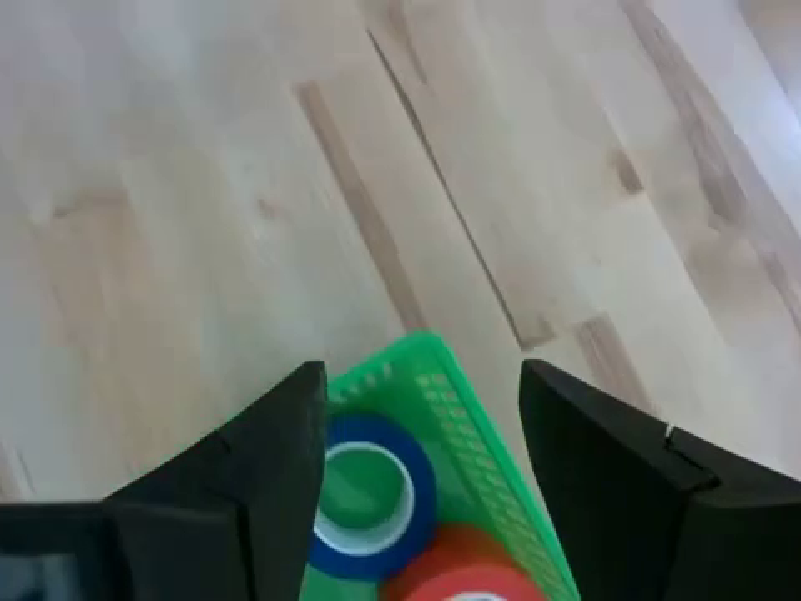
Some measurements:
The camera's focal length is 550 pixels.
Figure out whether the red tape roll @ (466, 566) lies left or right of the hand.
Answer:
right
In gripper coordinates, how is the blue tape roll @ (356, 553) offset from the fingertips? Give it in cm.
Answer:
2.2 centimetres to the left, 11.2 centimetres down and 6.7 centimetres forward
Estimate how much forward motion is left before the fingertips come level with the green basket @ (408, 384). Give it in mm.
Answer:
113 millimetres
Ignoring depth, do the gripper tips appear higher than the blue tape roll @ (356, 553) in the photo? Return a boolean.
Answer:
true
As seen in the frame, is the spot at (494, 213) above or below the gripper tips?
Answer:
above
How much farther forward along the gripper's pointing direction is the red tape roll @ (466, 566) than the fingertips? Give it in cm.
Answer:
5.1 centimetres
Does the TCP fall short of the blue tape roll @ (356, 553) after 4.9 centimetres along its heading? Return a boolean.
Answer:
true
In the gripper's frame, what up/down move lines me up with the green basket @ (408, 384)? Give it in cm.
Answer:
6.3 centimetres down
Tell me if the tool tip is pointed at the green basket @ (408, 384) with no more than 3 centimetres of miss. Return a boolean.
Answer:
false
